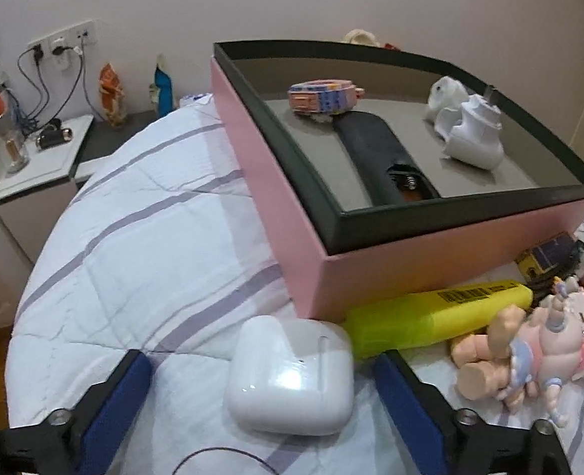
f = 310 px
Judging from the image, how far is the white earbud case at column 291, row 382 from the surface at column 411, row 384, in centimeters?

3.9 cm.

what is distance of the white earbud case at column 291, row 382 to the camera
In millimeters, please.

87 mm.

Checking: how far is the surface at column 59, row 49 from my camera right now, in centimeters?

64.2 cm.

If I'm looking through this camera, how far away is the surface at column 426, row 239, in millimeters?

98 mm.

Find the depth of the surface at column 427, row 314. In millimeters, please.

112 mm.

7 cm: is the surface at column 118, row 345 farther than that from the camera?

Yes.

